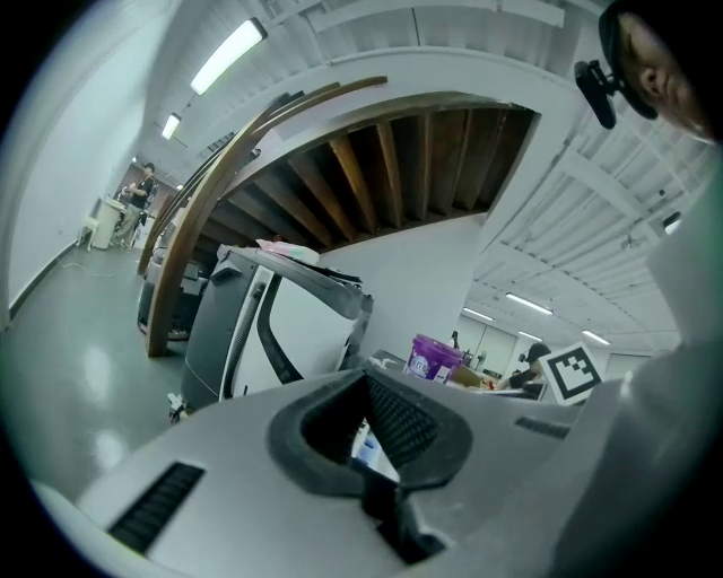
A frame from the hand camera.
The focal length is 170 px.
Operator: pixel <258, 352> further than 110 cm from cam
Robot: no
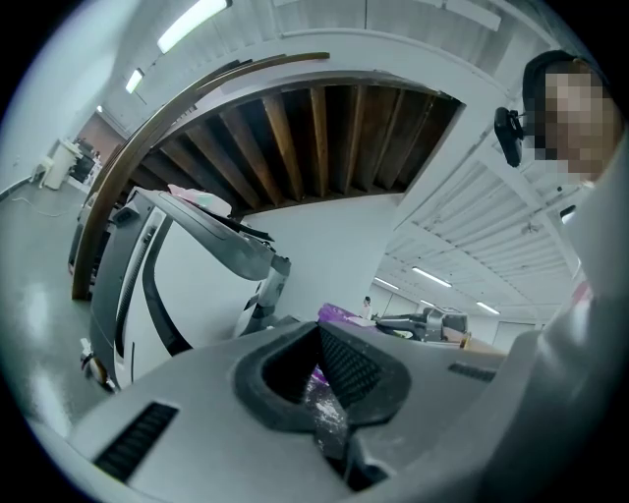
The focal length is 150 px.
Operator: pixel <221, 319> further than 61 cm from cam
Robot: no
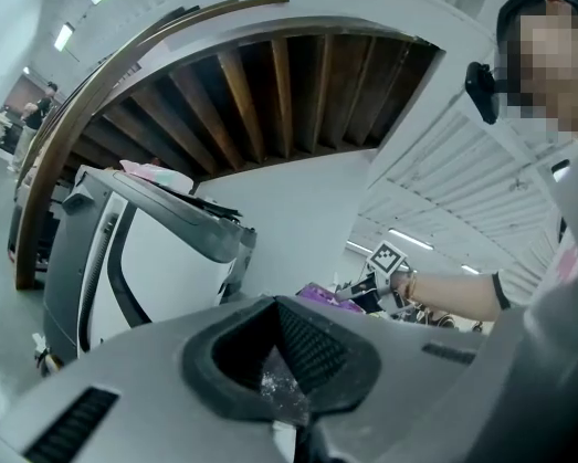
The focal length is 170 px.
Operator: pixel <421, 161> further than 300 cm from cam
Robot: no
